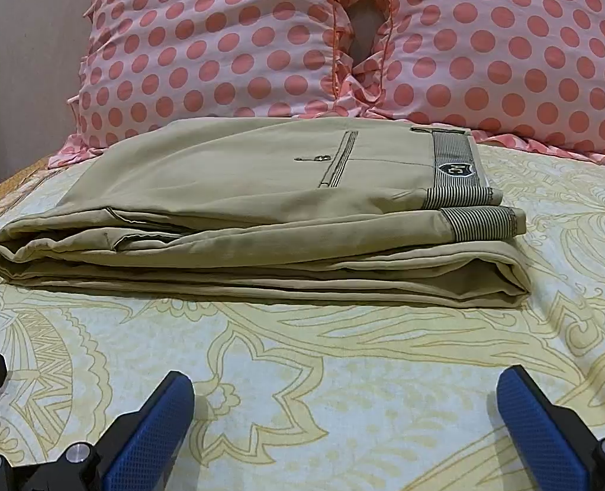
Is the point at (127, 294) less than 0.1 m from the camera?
no
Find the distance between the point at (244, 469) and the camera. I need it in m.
roughly 0.088 m
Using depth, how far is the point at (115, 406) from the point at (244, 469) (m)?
roughly 0.056 m
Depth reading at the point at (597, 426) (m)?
roughly 0.075 m
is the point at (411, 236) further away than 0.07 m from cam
yes
